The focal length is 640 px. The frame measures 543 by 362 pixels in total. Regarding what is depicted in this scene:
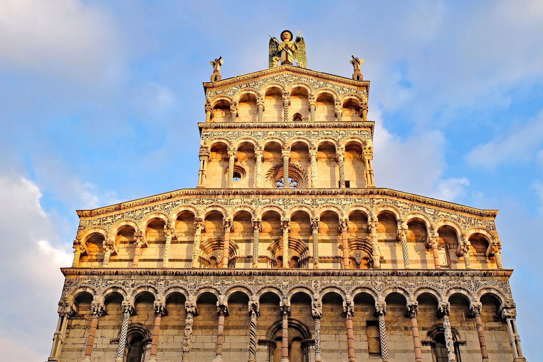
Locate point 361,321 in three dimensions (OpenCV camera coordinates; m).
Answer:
(3.07, 4.80, 21.91)

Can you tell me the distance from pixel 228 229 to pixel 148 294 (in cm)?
375

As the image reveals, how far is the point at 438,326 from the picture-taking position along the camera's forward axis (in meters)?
21.7

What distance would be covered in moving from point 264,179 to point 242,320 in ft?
21.5

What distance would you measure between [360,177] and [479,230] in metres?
5.35

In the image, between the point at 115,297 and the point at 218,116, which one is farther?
the point at 218,116

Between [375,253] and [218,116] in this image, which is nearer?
[375,253]

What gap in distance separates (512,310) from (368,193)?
6535 millimetres

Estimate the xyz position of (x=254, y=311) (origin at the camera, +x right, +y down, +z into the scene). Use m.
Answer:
(-0.57, 4.40, 21.58)

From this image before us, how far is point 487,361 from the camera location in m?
20.5

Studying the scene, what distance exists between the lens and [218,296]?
21828 mm

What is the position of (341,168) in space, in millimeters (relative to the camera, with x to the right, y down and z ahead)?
(2864, -523, 26109)

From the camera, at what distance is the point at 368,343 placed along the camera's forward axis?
21.5 m

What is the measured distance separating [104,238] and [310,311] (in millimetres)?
7967

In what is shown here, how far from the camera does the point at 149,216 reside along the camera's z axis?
24094 mm

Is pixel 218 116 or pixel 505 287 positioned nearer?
pixel 505 287

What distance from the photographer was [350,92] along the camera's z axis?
29.1 meters

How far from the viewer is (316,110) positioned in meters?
28.9

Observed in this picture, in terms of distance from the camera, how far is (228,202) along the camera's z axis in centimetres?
2447

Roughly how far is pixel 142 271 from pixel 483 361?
11.7 m

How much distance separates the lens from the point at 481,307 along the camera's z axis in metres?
21.6
